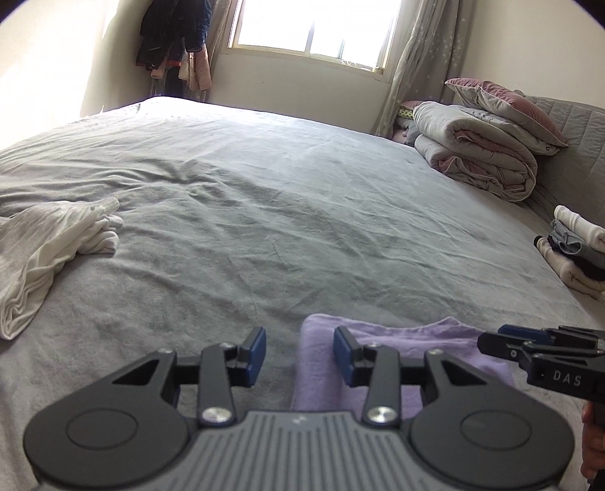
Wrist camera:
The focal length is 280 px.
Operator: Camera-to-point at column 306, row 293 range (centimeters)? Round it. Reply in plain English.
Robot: Around 24 cm.
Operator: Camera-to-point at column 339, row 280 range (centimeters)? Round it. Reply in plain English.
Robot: I'd say 26 cm.
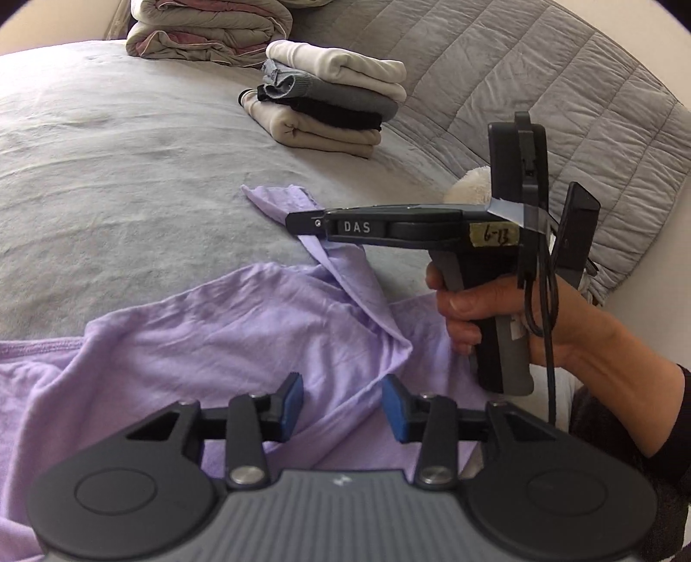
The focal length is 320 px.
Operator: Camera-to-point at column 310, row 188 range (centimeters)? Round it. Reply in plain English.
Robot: Around 34 cm.
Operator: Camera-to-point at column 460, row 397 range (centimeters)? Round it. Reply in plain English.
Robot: I'd say 21 cm.
